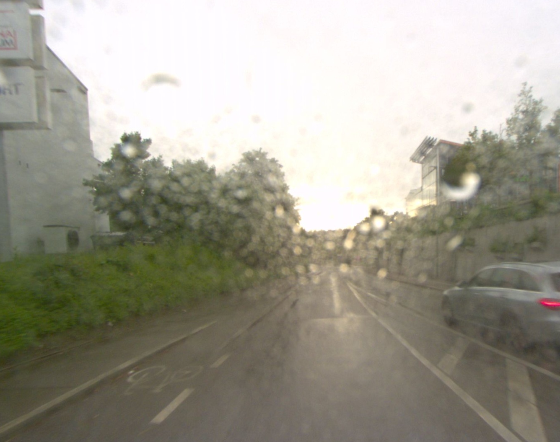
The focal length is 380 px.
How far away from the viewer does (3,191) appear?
1041 centimetres

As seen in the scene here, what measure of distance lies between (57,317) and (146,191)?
46.3 ft

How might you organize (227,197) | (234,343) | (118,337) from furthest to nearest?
(227,197), (118,337), (234,343)

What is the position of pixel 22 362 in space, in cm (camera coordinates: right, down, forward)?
(-413, 233, 645)

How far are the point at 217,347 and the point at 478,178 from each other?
2422cm

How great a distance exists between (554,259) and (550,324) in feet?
35.2

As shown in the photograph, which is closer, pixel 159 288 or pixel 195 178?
pixel 159 288

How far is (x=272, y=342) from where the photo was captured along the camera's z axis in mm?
8137

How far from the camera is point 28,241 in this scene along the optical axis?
1962 centimetres

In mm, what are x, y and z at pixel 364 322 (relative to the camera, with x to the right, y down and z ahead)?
(2349, 2789, 10007)

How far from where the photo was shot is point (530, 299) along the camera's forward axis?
17.3 feet

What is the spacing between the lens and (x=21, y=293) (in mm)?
7727

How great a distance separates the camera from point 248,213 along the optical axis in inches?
1273

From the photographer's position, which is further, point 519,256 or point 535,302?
point 519,256

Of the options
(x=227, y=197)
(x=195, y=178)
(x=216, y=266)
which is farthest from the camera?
(x=227, y=197)

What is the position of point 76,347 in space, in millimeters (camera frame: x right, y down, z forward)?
(-3918, 2486, 7667)

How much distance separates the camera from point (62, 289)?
873 cm

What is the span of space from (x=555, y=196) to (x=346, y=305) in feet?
32.2

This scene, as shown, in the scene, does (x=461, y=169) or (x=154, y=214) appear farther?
(x=461, y=169)

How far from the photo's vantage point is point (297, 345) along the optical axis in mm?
7683

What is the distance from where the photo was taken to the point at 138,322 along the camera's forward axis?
398 inches

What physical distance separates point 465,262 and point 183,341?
18975mm

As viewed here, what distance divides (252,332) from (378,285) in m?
15.9
